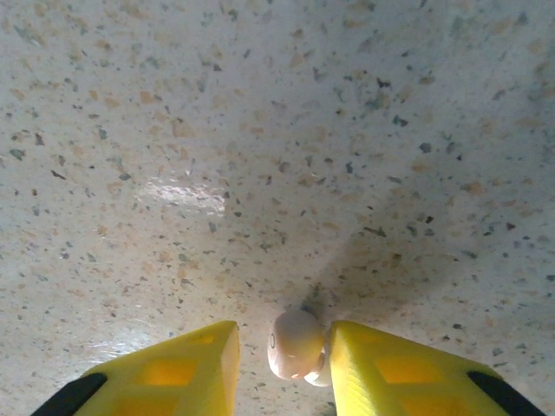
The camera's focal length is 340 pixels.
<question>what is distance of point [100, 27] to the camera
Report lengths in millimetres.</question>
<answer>70 millimetres.</answer>
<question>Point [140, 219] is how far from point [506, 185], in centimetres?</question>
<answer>8.9 centimetres.</answer>
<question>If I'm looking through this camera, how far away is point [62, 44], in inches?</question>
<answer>2.9 inches.</answer>
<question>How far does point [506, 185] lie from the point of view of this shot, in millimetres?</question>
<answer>69 millimetres.</answer>
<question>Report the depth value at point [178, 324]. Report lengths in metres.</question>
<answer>0.115 metres.</answer>
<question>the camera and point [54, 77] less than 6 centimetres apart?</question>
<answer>No.</answer>
